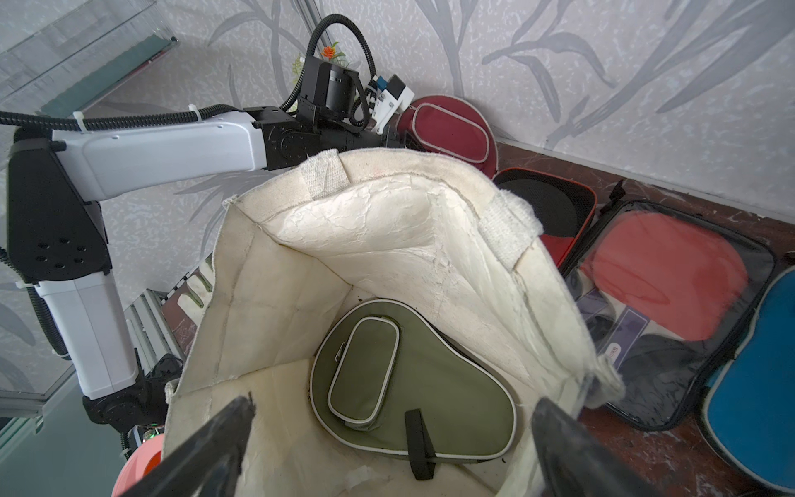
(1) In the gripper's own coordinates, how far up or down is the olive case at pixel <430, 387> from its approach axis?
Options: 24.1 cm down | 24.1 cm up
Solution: 24.1 cm down
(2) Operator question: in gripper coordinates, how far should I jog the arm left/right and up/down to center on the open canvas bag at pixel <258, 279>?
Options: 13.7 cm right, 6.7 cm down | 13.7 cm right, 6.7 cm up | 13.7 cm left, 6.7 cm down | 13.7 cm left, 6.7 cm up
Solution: 13.7 cm left, 6.7 cm down
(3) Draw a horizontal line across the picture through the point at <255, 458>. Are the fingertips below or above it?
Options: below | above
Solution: above
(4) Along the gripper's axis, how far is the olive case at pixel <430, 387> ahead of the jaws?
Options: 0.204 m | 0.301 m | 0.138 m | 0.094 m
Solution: 0.204 m
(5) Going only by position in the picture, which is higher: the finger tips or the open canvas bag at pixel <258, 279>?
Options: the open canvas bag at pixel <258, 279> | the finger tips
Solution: the open canvas bag at pixel <258, 279>
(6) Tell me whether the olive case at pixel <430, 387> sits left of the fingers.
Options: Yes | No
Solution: No
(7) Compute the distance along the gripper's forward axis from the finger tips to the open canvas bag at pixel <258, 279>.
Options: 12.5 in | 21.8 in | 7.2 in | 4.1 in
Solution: 7.2 in
